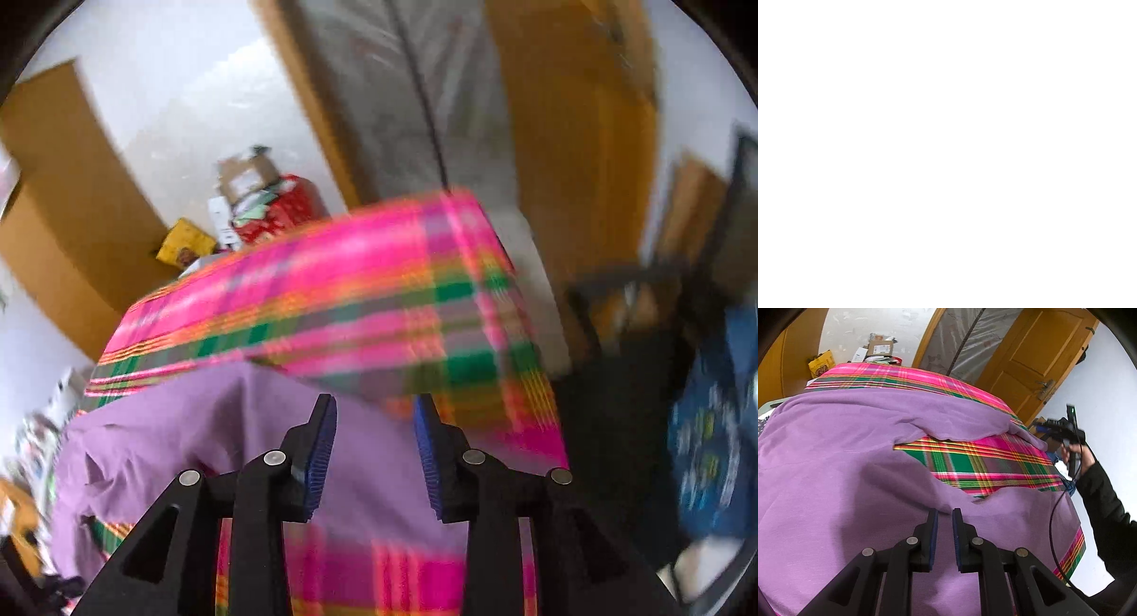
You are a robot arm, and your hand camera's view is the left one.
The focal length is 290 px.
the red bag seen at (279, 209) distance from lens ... 948 mm.
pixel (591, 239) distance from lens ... 563 mm.
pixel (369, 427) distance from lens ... 184 mm.
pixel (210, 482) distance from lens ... 66 mm.
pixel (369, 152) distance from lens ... 1240 mm.
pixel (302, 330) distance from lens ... 270 mm.
